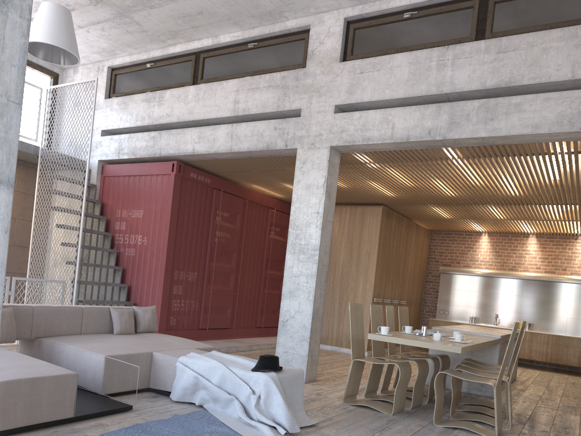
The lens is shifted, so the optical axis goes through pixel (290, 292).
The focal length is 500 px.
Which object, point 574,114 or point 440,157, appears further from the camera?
point 440,157

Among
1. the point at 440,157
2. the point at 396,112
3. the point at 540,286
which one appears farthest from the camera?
the point at 540,286

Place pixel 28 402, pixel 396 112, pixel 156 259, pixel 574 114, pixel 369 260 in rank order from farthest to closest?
pixel 369 260
pixel 156 259
pixel 396 112
pixel 574 114
pixel 28 402

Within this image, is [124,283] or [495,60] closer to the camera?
[495,60]

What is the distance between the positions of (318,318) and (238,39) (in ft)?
14.7

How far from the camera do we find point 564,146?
610cm

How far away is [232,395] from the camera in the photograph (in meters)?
4.74

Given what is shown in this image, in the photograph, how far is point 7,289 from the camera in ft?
23.6

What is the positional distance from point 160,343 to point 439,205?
668cm

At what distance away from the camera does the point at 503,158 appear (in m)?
6.57

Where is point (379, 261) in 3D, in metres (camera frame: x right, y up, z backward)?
(1.92, 0.67, -10.70)

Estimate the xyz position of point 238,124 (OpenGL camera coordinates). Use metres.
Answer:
(-0.79, 2.57, -7.59)

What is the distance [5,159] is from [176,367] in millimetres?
3301

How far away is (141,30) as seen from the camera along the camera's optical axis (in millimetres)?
7975

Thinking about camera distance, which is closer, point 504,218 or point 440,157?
point 440,157

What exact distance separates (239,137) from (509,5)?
12.8ft

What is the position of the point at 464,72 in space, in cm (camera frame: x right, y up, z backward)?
(206, 261, -589)

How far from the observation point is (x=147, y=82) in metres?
8.82

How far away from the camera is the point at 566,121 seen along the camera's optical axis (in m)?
5.31

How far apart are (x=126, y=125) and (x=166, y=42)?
157 cm

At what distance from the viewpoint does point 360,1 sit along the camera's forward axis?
21.5 feet

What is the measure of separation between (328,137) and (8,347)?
5.42 metres

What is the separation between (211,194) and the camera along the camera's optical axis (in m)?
9.25
